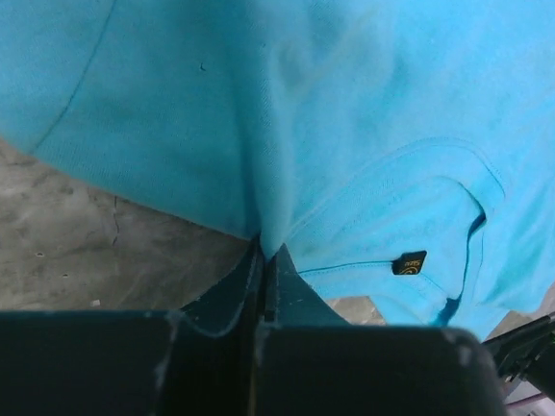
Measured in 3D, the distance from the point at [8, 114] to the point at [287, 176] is 8.3 centimeters.
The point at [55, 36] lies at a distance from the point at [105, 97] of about 1.7 centimeters.
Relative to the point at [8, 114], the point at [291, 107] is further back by 3.8 centimeters.
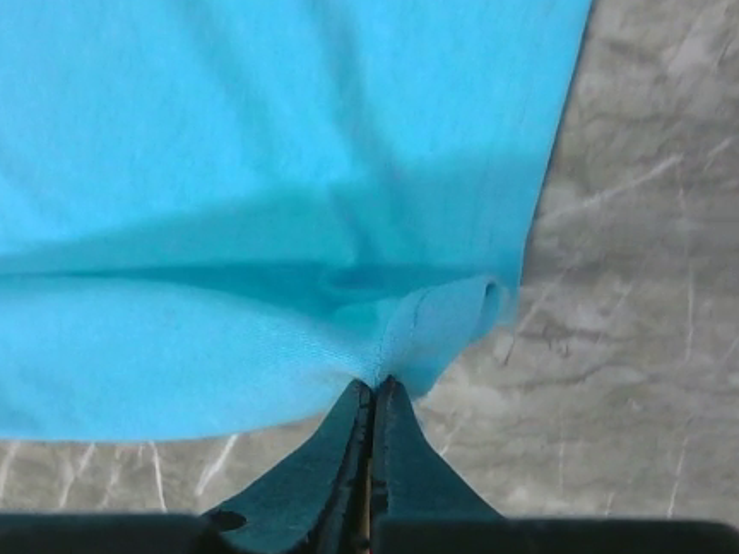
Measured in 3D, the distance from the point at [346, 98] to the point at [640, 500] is 18.0 centimeters.
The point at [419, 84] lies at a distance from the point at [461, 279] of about 6.2 centimeters.
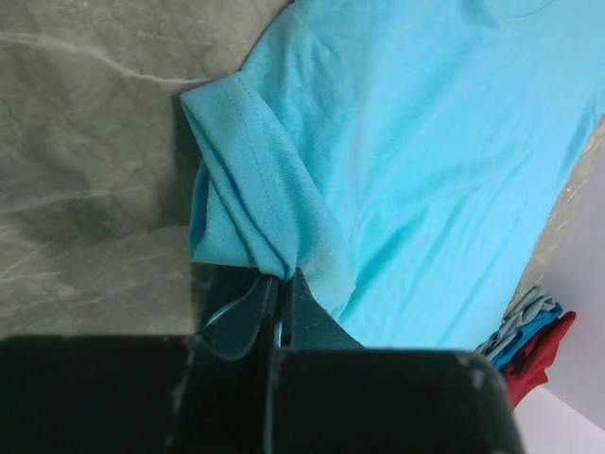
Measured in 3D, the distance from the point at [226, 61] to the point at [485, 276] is 41.9 centimeters.
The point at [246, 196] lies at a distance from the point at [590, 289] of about 78.4 centimeters.
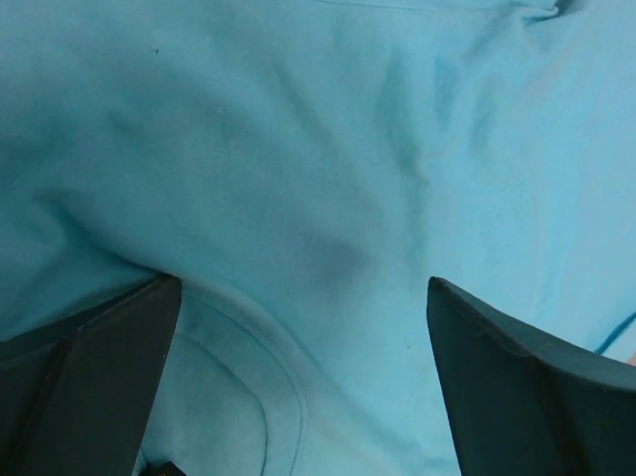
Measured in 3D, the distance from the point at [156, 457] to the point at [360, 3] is 19.2 centimeters.
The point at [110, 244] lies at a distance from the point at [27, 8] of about 6.7 centimeters.
